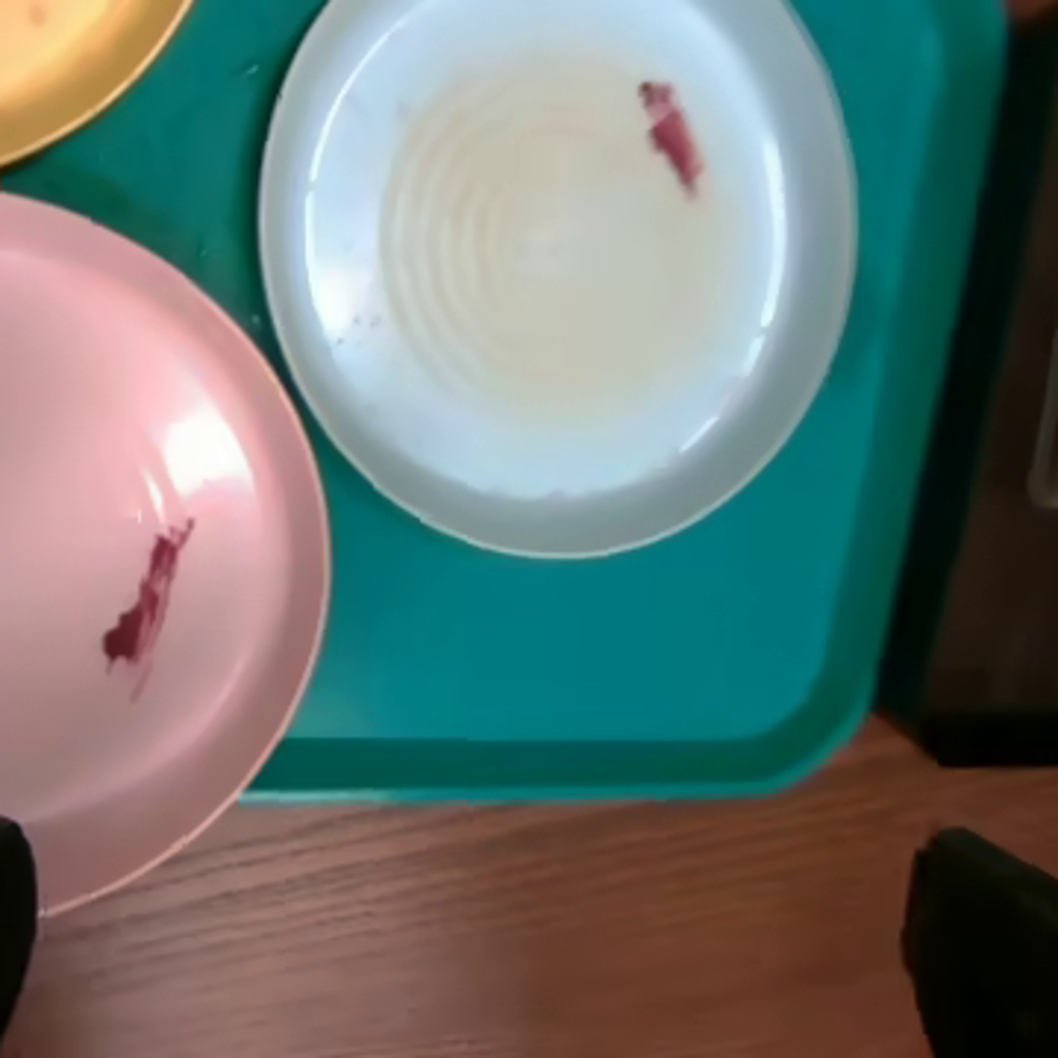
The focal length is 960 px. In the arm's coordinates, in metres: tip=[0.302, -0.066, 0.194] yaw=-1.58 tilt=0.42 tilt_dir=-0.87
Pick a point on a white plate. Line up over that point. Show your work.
White plate: at (542, 324)
Going straight down, the gripper lands at: (255, 532)
Error right in the image ≈ 0.090 m
Error up in the image ≈ 0.060 m
Image right, in the arm's axes = (cos(yaw), sin(yaw)) = (cos(-1.58), sin(-1.58)) = (-0.009, -1.000)
Image up, in the arm's axes = (-sin(yaw), cos(yaw)) = (1.000, -0.009)
Move = error right × image right + error up × image up = 0.090 × (-0.009, -1.000) + 0.060 × (1.000, -0.009) = (0.059, -0.091) m
New position = tip + move = (0.302, -0.066) + (0.059, -0.091) = (0.361, -0.157) m
Length of the move = √(0.059² + (-0.091)²) = 0.108 m
Lined up before the move (within 0.02 m)? 0.108 ≥ 0.02, so no
